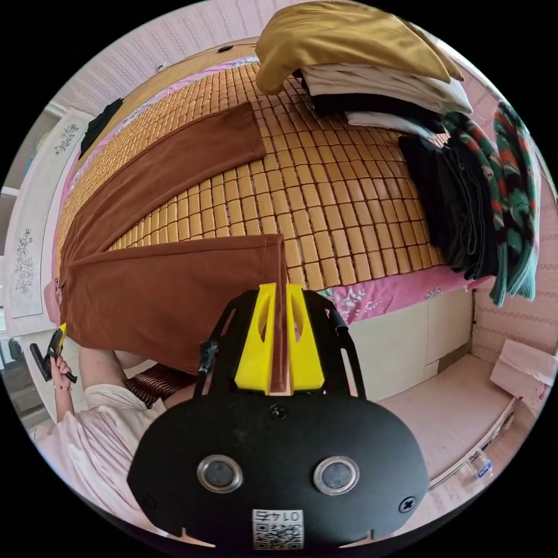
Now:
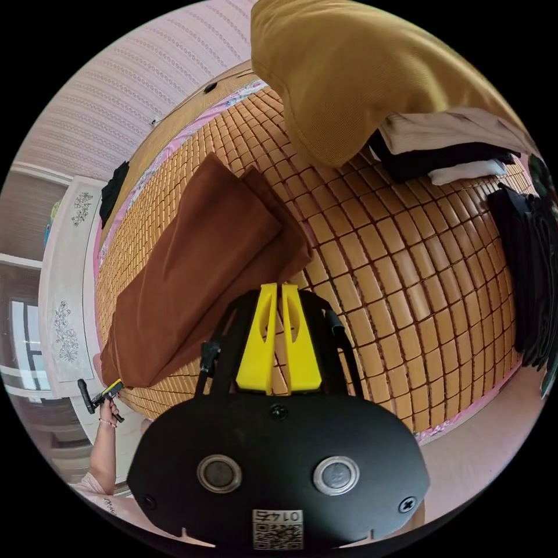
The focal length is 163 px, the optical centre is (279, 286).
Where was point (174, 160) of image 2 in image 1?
[174, 96]
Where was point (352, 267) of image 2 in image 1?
[280, 164]
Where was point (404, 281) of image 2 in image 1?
[318, 178]
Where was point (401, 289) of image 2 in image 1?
[314, 182]
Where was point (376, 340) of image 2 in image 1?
[290, 212]
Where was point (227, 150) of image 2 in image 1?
[220, 93]
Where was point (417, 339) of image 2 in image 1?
[326, 218]
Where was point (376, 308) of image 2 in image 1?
[293, 191]
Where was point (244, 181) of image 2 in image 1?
[223, 114]
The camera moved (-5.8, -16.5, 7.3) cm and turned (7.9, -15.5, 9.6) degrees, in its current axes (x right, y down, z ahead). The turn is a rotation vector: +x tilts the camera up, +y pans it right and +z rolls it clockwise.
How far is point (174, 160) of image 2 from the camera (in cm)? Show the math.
Same point in image 1: (174, 96)
Lens distortion: too large to triangulate
Depth: about 42.6 cm
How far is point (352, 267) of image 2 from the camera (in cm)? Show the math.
Same point in image 1: (280, 164)
Lens distortion: too large to triangulate
Depth: about 20.3 cm
